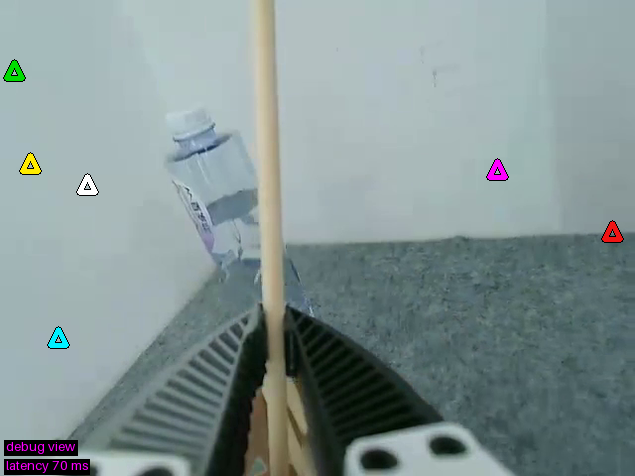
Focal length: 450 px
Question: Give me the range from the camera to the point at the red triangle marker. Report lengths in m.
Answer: 0.431

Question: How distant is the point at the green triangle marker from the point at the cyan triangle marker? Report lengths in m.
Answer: 0.262

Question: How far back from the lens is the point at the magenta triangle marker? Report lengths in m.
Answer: 0.453

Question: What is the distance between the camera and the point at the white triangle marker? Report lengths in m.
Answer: 0.491

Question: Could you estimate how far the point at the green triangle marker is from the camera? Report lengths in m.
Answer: 0.426

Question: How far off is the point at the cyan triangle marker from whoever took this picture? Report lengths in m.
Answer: 0.450

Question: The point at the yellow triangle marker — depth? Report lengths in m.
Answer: 0.435

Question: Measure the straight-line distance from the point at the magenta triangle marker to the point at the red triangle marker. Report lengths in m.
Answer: 0.122

